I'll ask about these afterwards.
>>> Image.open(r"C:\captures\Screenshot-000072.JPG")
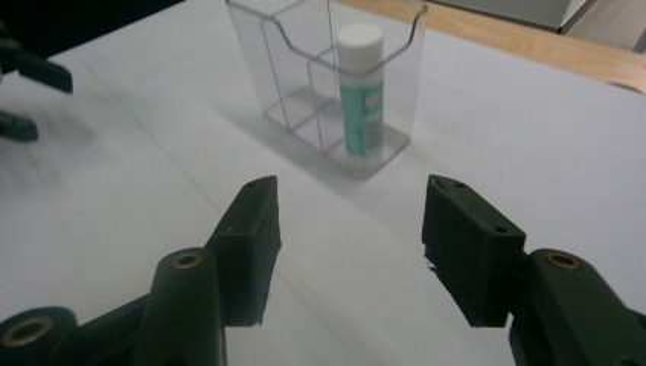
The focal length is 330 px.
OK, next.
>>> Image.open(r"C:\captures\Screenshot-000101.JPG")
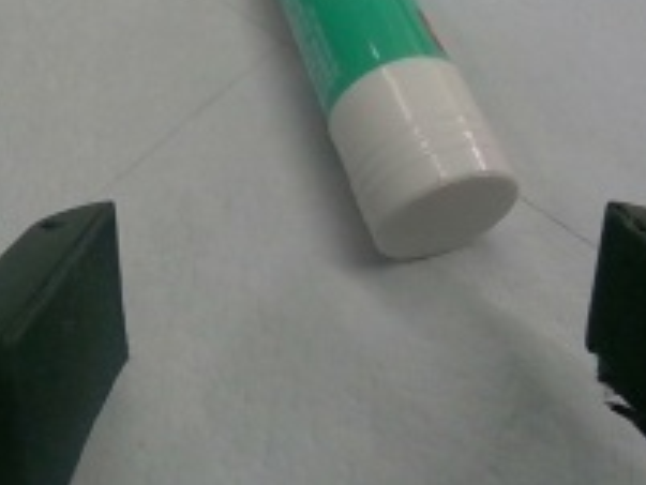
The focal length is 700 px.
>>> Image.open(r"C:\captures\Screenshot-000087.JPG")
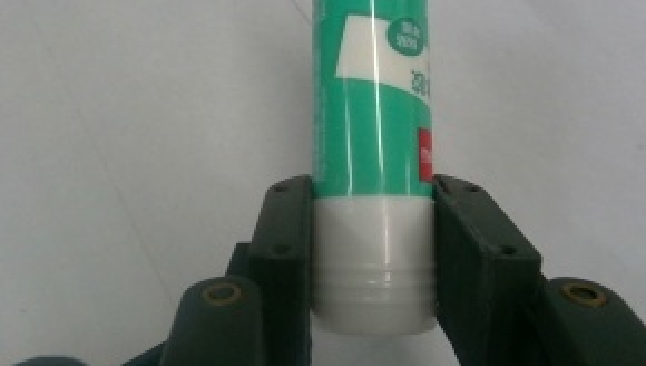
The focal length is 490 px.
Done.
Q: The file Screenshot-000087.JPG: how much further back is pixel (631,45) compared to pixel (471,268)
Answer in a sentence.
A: Pixel (631,45) is farther by 8.7 cm.
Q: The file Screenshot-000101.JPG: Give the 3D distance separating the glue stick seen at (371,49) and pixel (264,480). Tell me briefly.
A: 7.4 cm
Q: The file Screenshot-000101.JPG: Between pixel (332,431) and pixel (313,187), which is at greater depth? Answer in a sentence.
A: The more distant is pixel (313,187).
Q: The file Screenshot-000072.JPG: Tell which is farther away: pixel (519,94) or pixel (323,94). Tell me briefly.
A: pixel (519,94)
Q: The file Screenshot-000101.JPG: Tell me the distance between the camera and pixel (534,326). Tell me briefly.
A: Roughly 12.4 cm.
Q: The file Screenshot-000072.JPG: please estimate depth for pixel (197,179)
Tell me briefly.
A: Depth: 26.1 cm.
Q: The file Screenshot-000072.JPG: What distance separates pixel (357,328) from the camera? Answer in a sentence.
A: It's 17.3 cm away.
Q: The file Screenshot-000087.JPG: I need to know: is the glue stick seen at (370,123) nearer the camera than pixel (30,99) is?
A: yes
